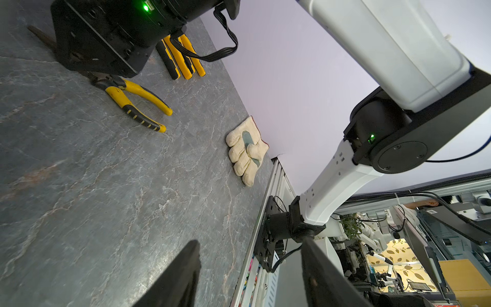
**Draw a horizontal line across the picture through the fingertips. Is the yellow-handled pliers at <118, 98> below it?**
No.

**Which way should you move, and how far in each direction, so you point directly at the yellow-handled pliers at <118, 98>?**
The planar move that aligns the end effector with the yellow-handled pliers at <118, 98> is 17.5 centimeters left and 4.3 centimeters up.

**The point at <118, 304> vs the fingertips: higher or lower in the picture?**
The point at <118, 304> is lower in the picture.

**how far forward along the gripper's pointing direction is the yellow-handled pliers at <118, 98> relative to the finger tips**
Along the tool axis, the yellow-handled pliers at <118, 98> sit beyond the tool tip by 17.6 centimeters.

